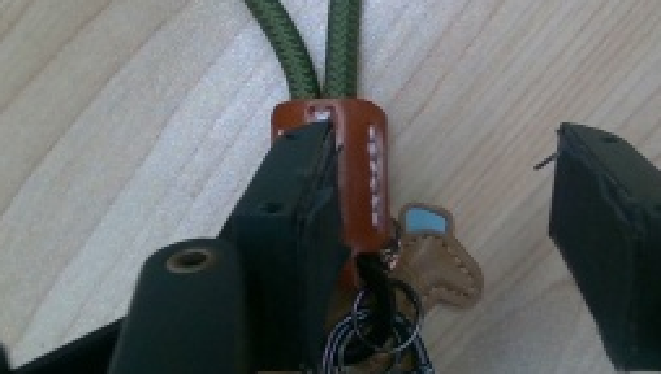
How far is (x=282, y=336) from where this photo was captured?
7.9cm

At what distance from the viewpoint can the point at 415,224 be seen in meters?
0.13

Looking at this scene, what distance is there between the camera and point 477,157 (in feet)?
0.44

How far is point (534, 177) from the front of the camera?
0.13 m

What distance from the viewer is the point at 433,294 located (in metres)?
0.13

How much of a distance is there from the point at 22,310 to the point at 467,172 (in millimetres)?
110

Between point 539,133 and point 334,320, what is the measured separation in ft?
0.21

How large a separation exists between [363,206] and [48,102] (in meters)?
0.08

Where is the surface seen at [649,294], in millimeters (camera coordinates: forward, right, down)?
(70, 43, 15)

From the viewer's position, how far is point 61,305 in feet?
0.47

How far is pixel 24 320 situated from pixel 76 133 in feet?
0.15

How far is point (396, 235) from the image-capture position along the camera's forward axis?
0.13 meters

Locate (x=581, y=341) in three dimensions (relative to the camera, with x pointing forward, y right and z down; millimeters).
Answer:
(132, 61, 38)

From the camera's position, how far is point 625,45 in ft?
0.42

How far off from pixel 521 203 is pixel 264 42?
2.88 inches

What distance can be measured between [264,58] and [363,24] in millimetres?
25

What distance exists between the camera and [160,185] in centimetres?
14.1

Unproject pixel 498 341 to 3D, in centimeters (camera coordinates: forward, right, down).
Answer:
(13.4, 4.1, 3.8)
